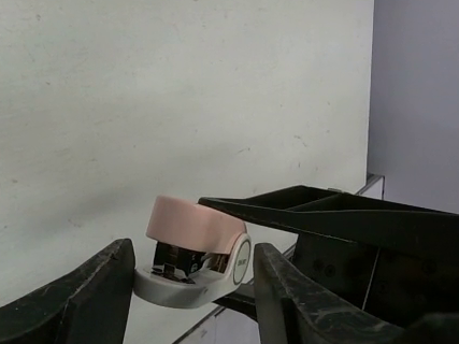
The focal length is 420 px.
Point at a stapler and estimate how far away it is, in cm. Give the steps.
Pixel: (202, 252)
Edges: (182, 308), (207, 208)
Apparent size = √((207 - 182)² + (308 - 208)²) = 103 px
Actual size ≈ 3.5 cm
Depth = focal length × actual size / apparent size = 420 × 3.5 / 103 = 14.3 cm
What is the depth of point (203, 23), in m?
0.357
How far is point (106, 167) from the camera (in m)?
0.309
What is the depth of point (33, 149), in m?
0.264
